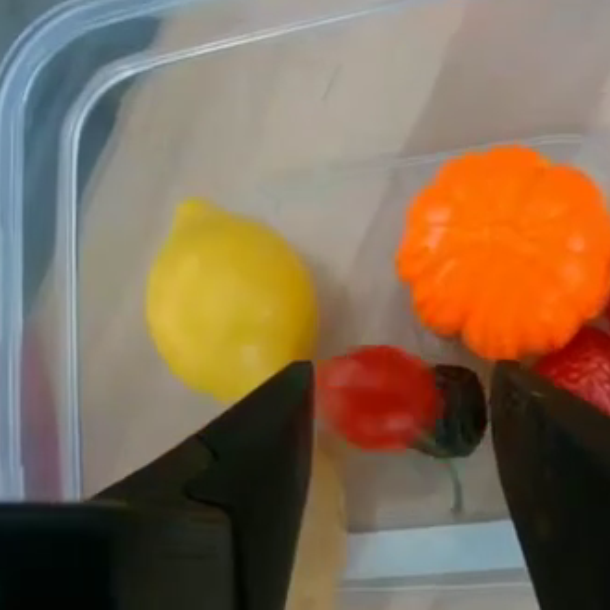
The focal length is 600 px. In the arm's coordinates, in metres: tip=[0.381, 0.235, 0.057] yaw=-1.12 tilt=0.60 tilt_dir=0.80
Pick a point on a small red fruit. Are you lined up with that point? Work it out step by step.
Small red fruit: pixel (377, 397)
Spot straight below the gripper: (420, 391)
Error right in the picture ≈ -0.008 m
Error up in the picture ≈ -0.001 m
Picture right, in the arm's axes = (cos(yaw), sin(yaw)) = (cos(-1.12), sin(-1.12)) = (0.436, -0.900)
Picture up, in the arm's axes = (-sin(yaw), cos(yaw)) = (0.900, 0.436)
Move = error right * picture right + error up * picture up = -0.008 * (0.436, -0.900) + (-0.001) * (0.900, 0.436) = (-0.004, 0.007) m
New position = tip + move = (0.381, 0.235) + (-0.004, 0.007) = (0.377, 0.242) m
Distance to move = sqrt((-0.004)^2 + 0.007^2) = 0.008 m
Lined up (within 0.02 m)? 0.008 < 0.02, so yes
